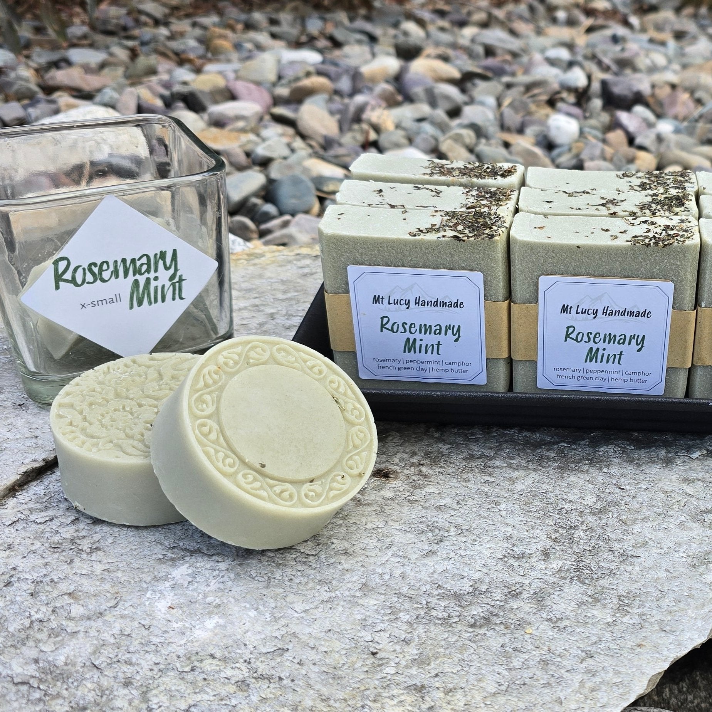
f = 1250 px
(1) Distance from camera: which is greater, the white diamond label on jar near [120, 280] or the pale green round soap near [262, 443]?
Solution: white diamond label on jar
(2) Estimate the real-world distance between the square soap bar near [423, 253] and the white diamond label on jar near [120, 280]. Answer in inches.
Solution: 4.8
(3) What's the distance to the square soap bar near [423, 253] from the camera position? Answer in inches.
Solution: 18.2
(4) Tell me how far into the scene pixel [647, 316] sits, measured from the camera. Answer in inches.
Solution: 18.1
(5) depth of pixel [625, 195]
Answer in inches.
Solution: 19.5
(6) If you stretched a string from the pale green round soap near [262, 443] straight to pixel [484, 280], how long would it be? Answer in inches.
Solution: 4.2
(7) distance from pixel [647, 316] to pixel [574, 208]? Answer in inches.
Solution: 2.1
